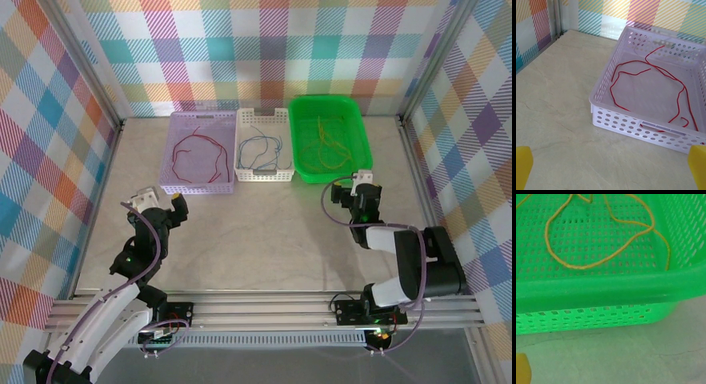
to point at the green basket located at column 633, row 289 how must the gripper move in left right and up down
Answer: 0.5 centimeters left / 2.5 centimeters up.
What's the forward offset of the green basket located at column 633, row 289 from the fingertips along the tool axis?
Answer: About 1.6 centimeters.
